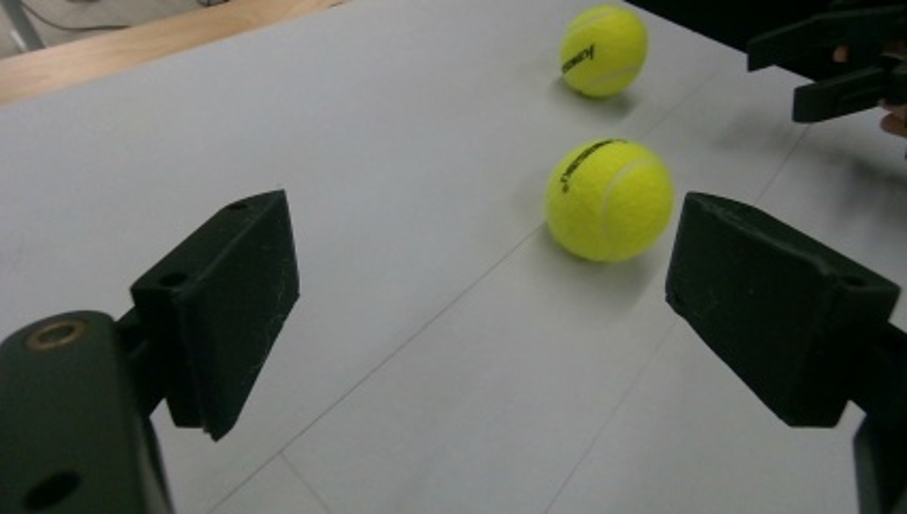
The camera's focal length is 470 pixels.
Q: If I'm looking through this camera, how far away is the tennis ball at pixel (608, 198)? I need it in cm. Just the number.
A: 22.5
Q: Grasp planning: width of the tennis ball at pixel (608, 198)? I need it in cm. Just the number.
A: 6.2
